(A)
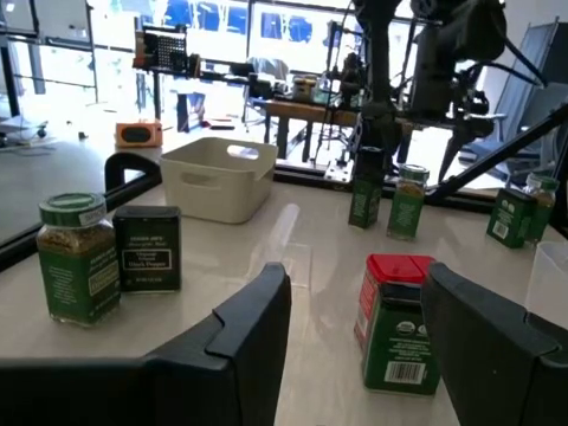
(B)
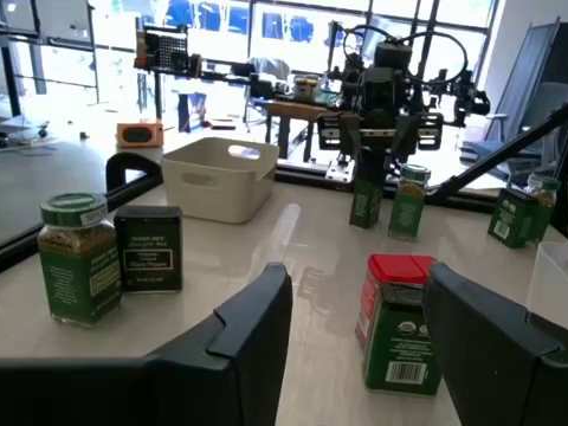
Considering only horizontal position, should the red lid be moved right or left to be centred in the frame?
left
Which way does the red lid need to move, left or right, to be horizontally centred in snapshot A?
left
